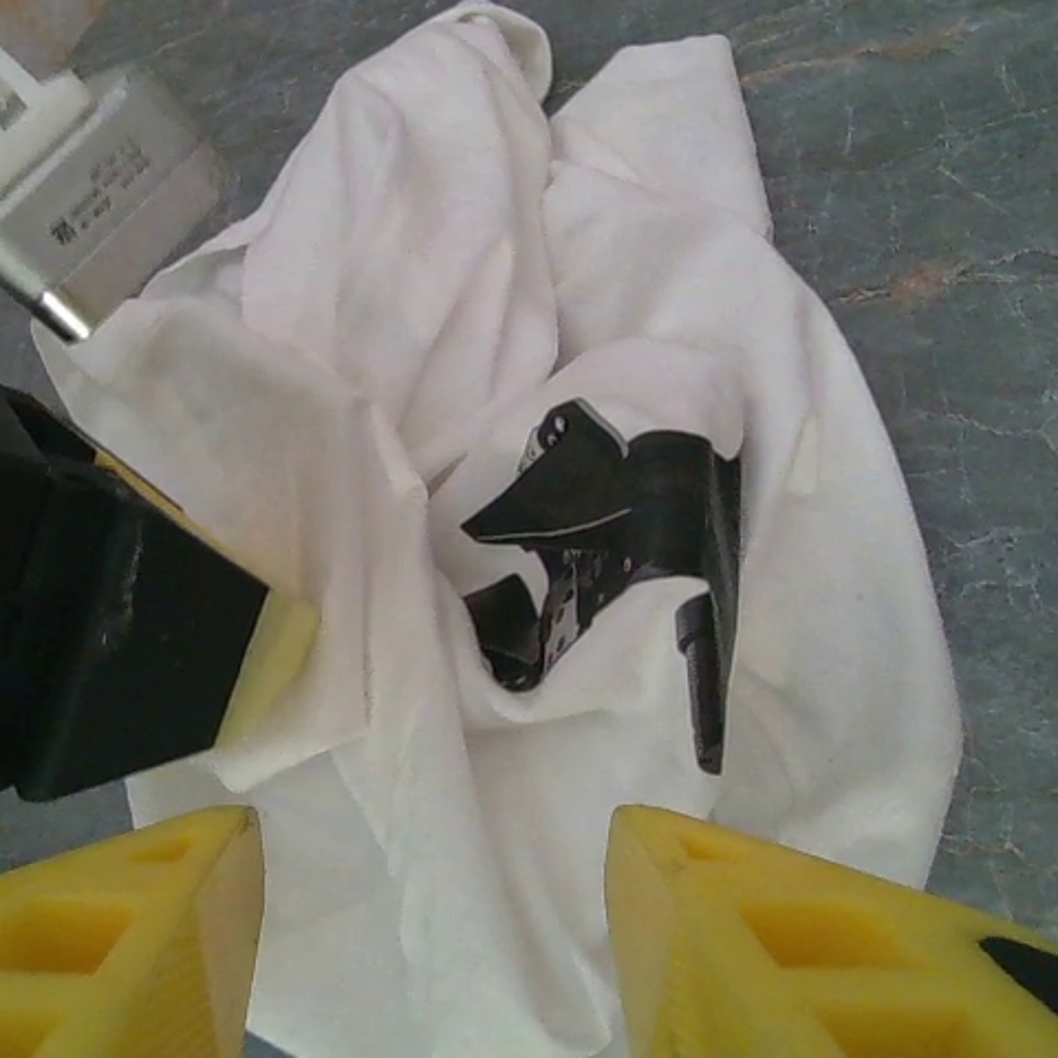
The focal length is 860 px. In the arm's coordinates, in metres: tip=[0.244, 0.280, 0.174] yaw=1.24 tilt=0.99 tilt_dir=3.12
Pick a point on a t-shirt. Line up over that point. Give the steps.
T-shirt: pixel (466, 307)
Where the gripper would land: (694, 906)
Offset right in the picture ≈ -0.028 m
Offset up in the picture ≈ 0.148 m
Picture right, in the arm's axes = (cos(yaw), sin(yaw)) = (cos(1.24), sin(1.24)) = (0.325, 0.946)
Picture up, in the arm's axes = (-sin(yaw), cos(yaw)) = (-0.946, 0.325)
Move = offset right × picture right + offset up × picture up = -0.028 × (0.325, 0.946) + 0.148 × (-0.946, 0.325) = (-0.149, 0.022) m
Target = tip + move = (0.244, 0.280) + (-0.149, 0.022) = (0.095, 0.302) m
Distance to move = √((-0.149)² + 0.022²) = 0.151 m
Lined up already (within 0.02 m)? 0.151 ≥ 0.02, so no
